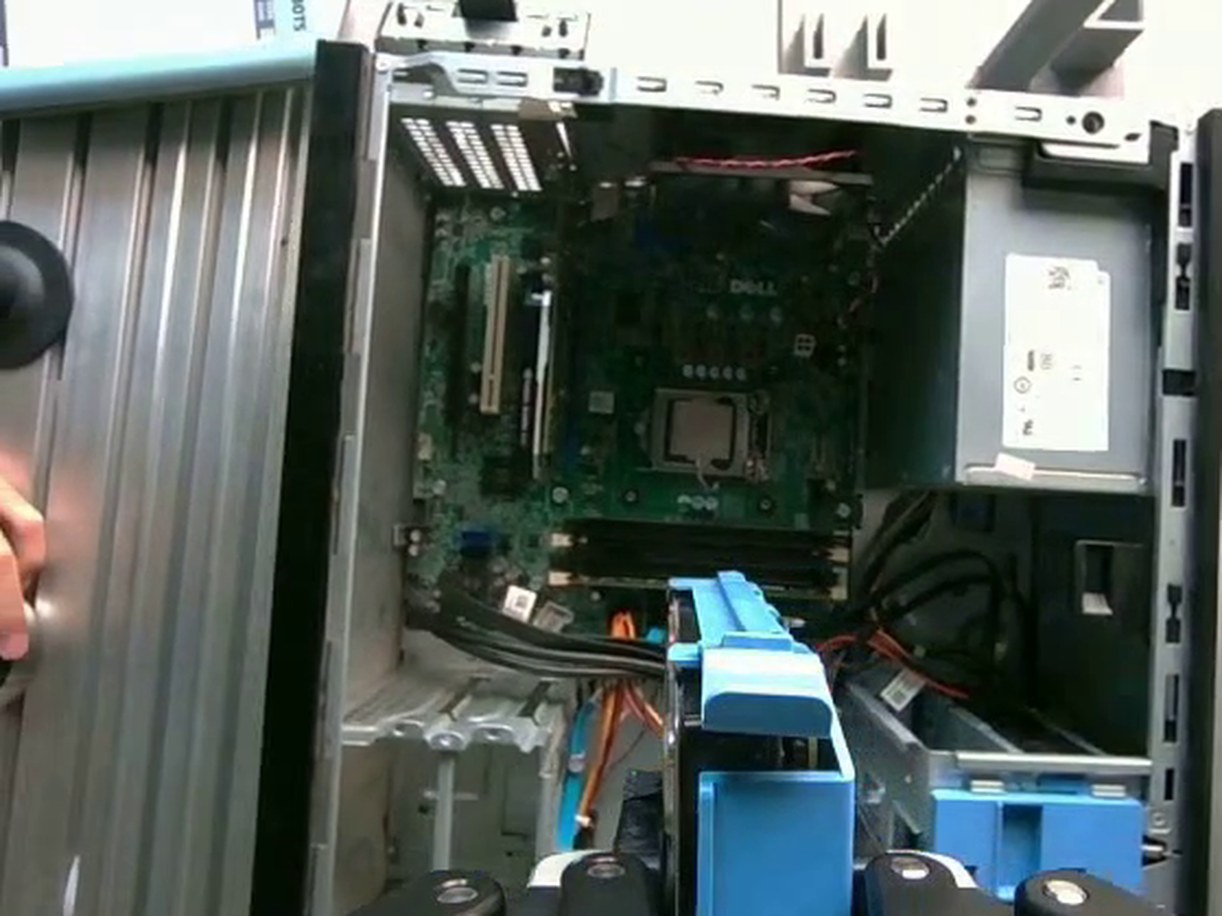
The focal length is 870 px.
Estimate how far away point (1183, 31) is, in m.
0.521
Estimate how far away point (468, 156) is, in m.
0.428
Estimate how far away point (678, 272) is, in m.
0.484
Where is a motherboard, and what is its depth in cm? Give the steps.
Position in the image: (641, 361)
Edges: (421, 393), (860, 413)
Apparent size = √((860 - 421)² + (413 - 393)²) = 439 px
Physical size ≈ 24.4 cm
Depth = focal length × physical size / apparent size = 870 × 24.4 / 439 = 48.4 cm
